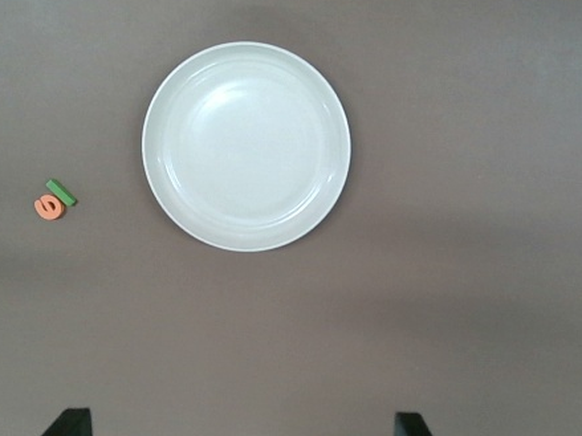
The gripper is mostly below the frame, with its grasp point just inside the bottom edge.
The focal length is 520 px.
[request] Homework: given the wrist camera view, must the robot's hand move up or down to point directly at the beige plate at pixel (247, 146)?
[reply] up
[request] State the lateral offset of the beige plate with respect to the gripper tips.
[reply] 0.8 inches left
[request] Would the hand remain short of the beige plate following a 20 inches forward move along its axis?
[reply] no
